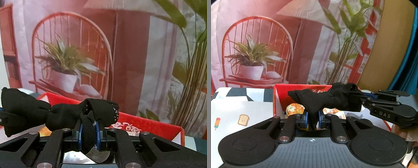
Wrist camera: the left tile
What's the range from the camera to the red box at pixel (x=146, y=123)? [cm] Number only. 26.5
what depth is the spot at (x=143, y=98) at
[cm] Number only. 53.8
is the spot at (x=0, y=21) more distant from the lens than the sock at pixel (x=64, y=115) yes
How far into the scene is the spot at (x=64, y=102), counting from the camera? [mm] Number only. 319
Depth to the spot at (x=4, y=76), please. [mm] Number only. 1008
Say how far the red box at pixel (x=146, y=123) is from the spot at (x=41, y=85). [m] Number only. 0.614
